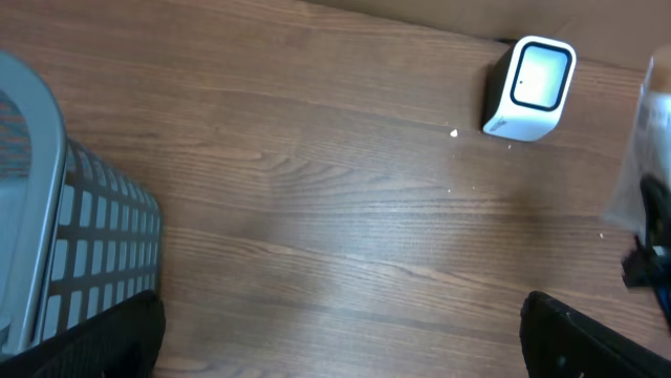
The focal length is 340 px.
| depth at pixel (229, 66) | 506 millimeters |
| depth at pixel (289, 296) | 459 millimeters |
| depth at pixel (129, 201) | 328 millimeters |
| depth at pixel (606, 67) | 558 millimeters |
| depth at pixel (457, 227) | 493 millimeters |
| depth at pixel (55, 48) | 490 millimeters |
